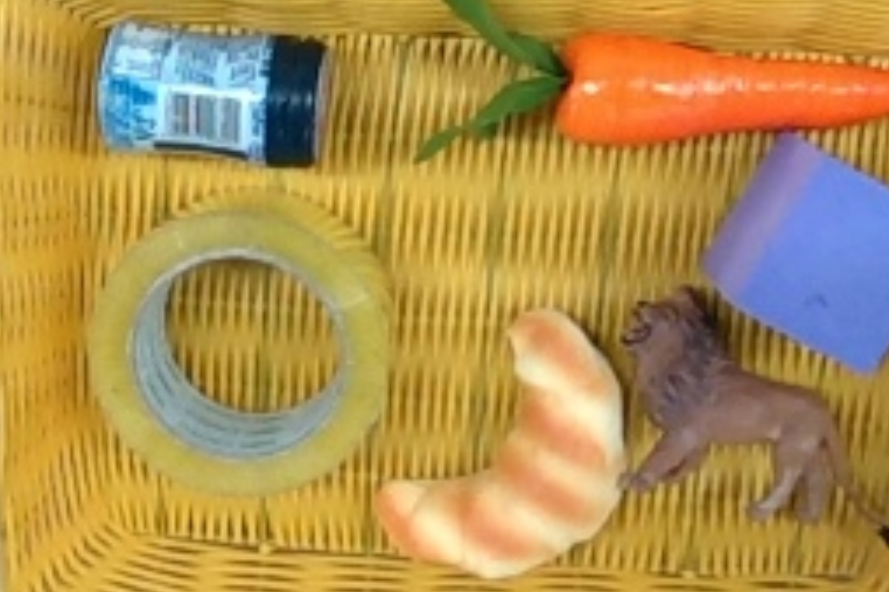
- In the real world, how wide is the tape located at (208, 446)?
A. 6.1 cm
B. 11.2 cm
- B
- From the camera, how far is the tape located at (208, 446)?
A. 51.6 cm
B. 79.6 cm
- A
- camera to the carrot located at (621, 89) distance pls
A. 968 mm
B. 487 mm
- B
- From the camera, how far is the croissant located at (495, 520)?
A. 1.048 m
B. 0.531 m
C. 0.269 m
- B
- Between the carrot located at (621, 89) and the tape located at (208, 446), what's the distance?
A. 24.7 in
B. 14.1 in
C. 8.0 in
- C
